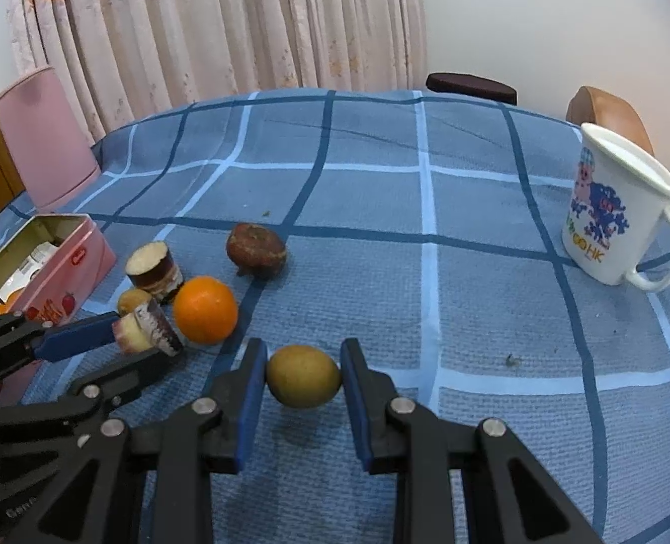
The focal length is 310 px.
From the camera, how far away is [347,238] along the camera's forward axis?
213mm

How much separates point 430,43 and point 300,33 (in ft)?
4.347

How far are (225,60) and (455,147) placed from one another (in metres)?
1.152

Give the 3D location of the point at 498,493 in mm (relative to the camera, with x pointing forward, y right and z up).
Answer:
(47, 37, -47)

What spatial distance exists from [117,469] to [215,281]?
11.6 centimetres

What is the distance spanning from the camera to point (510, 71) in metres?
1.635

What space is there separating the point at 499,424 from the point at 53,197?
21.69 inches

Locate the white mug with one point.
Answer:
[619, 213]

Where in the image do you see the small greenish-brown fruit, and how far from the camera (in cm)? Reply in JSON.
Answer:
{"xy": [304, 375], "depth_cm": 10.4}

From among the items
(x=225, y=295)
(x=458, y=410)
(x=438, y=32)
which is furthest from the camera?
(x=438, y=32)

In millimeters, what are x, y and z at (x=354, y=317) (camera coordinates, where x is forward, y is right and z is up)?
(166, 11, -25)

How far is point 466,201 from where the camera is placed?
0.236 metres

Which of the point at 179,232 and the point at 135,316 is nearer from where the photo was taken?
the point at 135,316

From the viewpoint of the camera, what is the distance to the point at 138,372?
0.113 meters

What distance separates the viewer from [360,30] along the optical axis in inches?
56.41

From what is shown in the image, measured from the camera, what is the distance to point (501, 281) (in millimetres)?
177

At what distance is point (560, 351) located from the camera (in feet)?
0.452

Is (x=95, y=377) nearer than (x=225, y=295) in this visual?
Yes

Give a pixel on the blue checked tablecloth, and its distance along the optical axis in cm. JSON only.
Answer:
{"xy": [411, 208], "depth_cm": 23.4}

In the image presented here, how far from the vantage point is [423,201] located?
239mm
